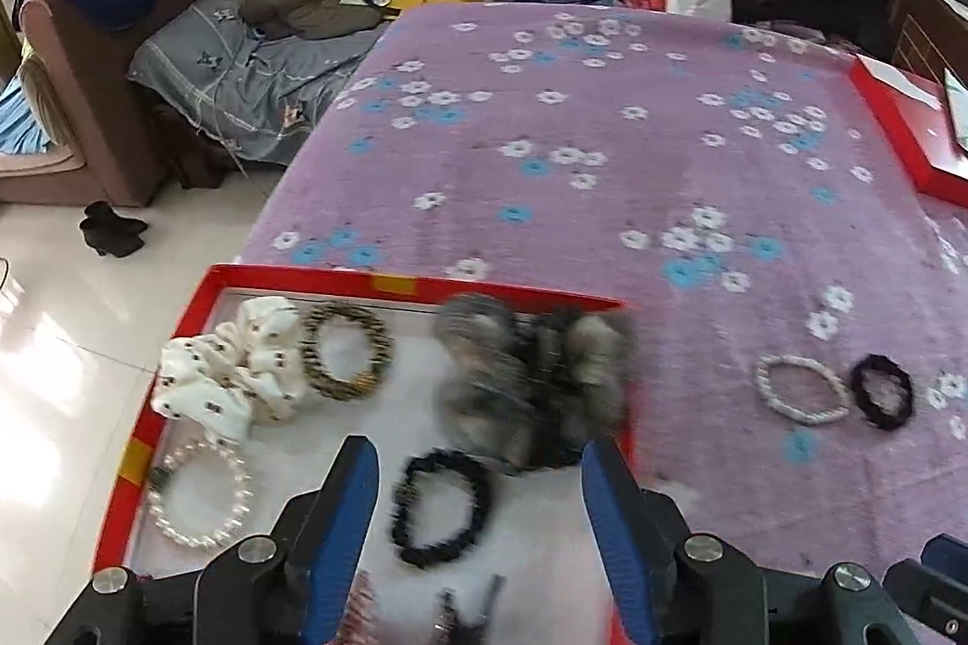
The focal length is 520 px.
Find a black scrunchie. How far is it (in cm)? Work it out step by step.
Pixel: (441, 460)
Edges: (394, 505), (489, 514)
Span in the image = √((489 − 394)² + (514 − 505)²) = 95 px
Actual span ≈ 4.7 cm
Depth = focal length × actual span / span in the image = 520 × 4.7 / 95 = 25.7 cm
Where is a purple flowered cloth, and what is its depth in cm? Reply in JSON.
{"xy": [707, 175], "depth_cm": 39.1}
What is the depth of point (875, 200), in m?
0.37
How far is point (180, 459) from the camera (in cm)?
25.5
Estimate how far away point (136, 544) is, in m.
0.23
